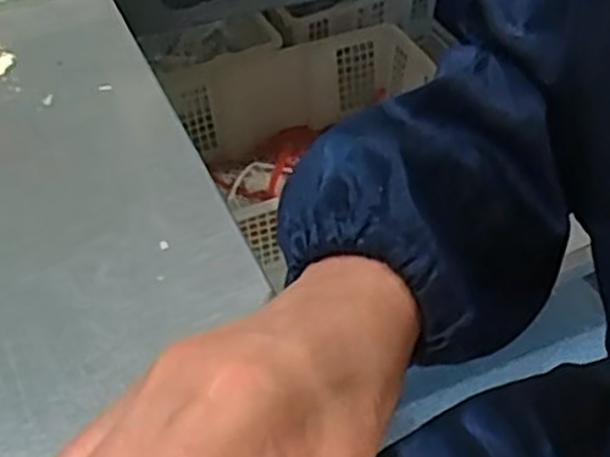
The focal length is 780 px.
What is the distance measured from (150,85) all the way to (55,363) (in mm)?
211

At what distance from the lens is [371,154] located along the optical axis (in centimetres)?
29.1

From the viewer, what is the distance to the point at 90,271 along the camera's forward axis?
1.265 ft

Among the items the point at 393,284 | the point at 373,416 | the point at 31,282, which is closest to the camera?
the point at 373,416

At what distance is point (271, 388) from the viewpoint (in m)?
0.217

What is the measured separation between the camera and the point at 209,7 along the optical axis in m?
0.652

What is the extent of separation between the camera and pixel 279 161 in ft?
4.363

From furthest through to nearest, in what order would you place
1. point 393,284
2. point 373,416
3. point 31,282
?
point 31,282
point 393,284
point 373,416

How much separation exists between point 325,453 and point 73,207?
0.789 ft

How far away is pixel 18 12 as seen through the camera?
57.1 cm

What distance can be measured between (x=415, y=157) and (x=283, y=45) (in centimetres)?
107.4

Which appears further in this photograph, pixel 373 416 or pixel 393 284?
pixel 393 284

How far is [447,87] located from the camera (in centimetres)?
34.0

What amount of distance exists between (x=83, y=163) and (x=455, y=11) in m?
1.265

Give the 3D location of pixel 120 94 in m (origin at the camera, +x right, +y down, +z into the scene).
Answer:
(-0.112, -0.082, 0.491)

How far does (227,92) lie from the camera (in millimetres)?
1329

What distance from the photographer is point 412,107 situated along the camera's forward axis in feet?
1.153

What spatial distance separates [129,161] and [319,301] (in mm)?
224

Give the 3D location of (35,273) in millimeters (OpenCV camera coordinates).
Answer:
(-128, 22, 384)

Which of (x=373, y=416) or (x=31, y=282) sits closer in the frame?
(x=373, y=416)

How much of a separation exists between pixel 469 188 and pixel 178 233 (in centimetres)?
16.2

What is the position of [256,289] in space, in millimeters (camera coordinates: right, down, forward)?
(-23, 30, 379)

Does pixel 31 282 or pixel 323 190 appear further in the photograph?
pixel 31 282
